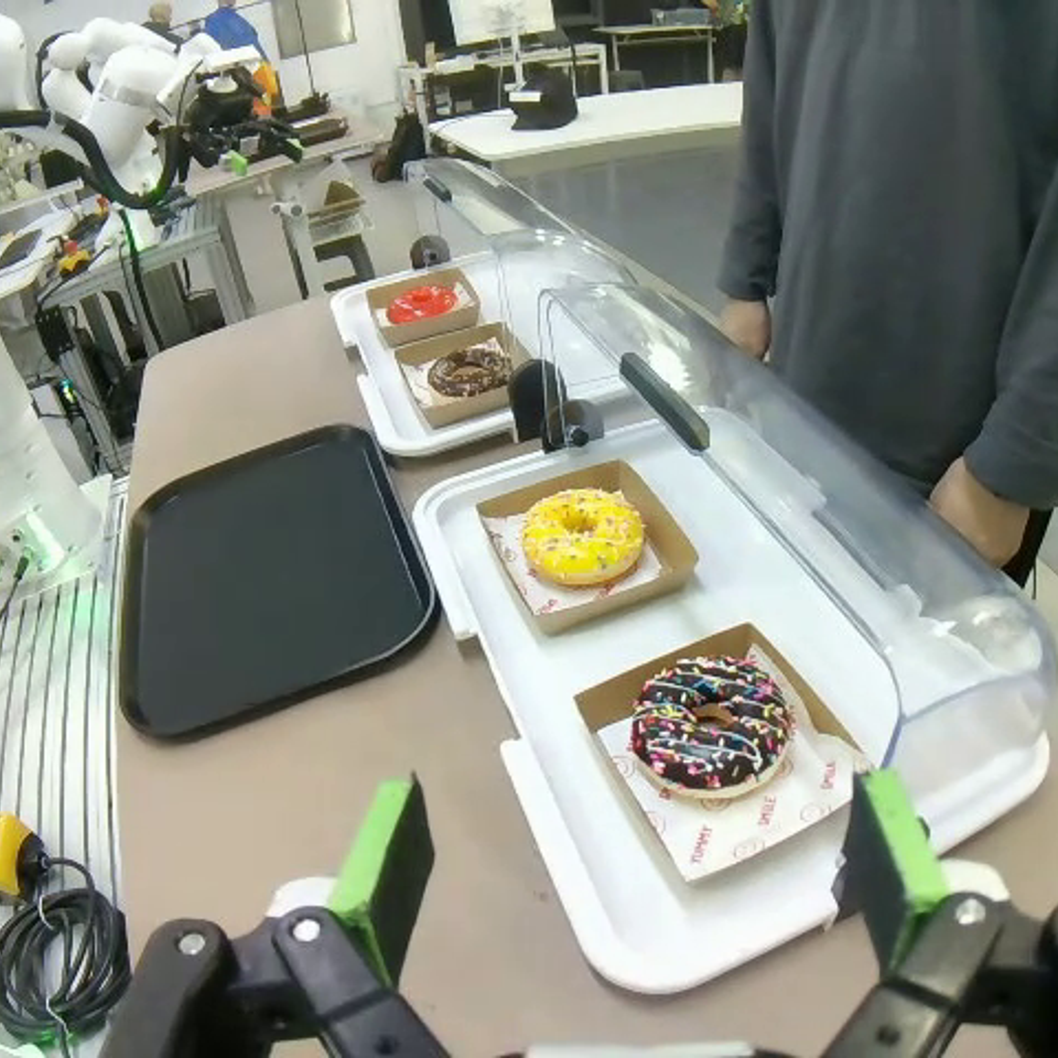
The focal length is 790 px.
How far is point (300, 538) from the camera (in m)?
0.665
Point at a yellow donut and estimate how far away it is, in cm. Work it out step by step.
Pixel: (585, 538)
Opposite edges: (523, 537), (642, 537)
Size in pixels = 642 - 523 = 119 px
Real size ≈ 8.9 cm
Distance from the camera = focal length · real size / size in pixels = 790 · 8.9 / 119 = 59.1 cm
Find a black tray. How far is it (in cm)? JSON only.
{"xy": [281, 583], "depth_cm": 62.5}
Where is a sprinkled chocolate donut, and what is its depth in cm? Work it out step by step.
Pixel: (710, 728)
Opposite edges: (633, 727), (792, 727)
Size in pixels = 792 - 633 = 159 px
Real size ≈ 9.3 cm
Distance from the camera = focal length · real size / size in pixels = 790 · 9.3 / 159 = 46.2 cm
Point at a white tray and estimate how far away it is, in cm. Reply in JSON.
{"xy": [657, 931], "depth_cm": 38.3}
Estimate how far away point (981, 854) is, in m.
0.402
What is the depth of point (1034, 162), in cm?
46.8
